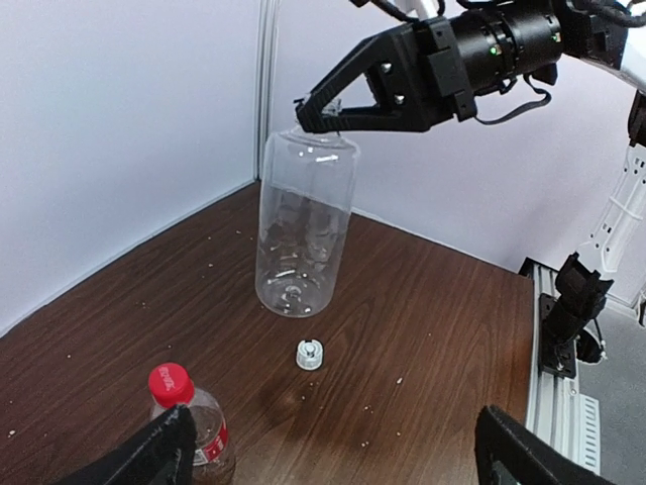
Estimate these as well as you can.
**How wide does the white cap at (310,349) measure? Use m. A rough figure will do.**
Maybe 0.03 metres.

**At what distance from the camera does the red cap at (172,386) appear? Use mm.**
Somewhere near 201 millimetres.

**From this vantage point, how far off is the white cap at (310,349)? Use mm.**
Roughly 408 millimetres from the viewpoint.

